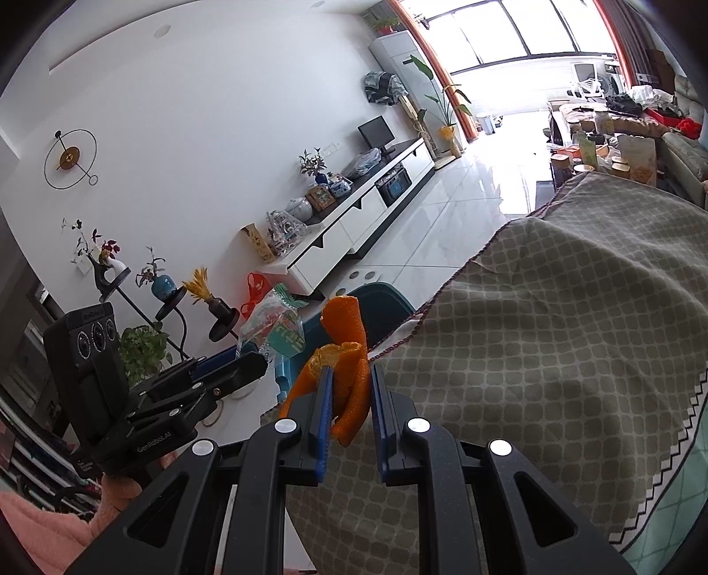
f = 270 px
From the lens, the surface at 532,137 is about 2.107m away.
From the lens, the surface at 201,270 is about 1.375m away.
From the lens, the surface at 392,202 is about 2.053m away.
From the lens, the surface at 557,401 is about 0.106m away.
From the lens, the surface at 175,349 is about 1.362m away.
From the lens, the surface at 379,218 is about 1.986m away.
